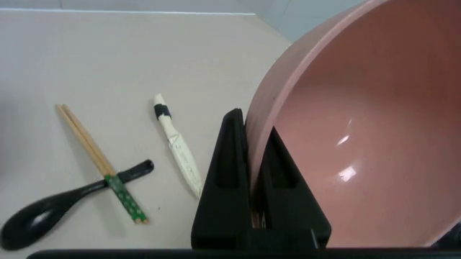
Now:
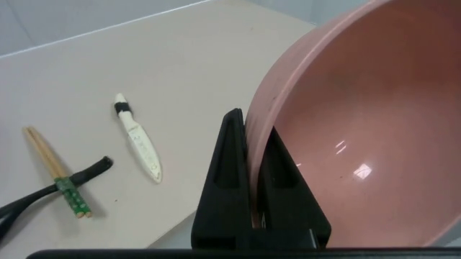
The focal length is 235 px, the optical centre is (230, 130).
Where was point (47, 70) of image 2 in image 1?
[75, 40]
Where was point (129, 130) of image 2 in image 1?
[170, 137]
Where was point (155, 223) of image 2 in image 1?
hidden
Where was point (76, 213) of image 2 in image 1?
[134, 219]
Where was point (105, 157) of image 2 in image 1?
[148, 161]
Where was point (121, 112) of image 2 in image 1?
[162, 116]
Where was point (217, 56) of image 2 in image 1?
[244, 75]
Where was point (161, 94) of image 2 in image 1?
[195, 103]
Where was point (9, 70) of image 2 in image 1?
[31, 27]
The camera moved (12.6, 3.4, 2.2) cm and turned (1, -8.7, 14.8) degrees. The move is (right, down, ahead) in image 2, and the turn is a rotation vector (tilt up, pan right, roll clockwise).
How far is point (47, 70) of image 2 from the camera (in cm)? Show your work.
Same point in image 1: (75, 40)
Lens distortion: small
With the camera's turn undone = (75, 40) rotated by (-1, 8.7, -14.8) degrees = (107, 86)
Disparity in x = 107 − 47 = 60 px
Pixels from centre = 107 − 230 = -123 px
Depth = (focal length × move right − pixels from centre × move ahead) / disparity = (235 × 12.6 − (-123) × 2.2) / 60 = (2961 − (-270.6)) / 60 = 3231.6 / 60 = 53.9 cm
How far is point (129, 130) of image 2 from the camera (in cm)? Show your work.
Same point in image 1: (170, 137)
Lens distortion: small
With the camera's turn undone = (170, 137) rotated by (-1, 8.7, -14.8) degrees = (211, 151)
Disparity in x = 211 − 129 = 82 px
Pixels from centre = 211 − 230 = -19 px
Depth = (focal length × move right − pixels from centre × move ahead) / disparity = (235 × 12.6 − (-19) × 2.2) / 82 = (2961 − (-41.8)) / 82 = 3002.8 / 82 = 36.6 cm
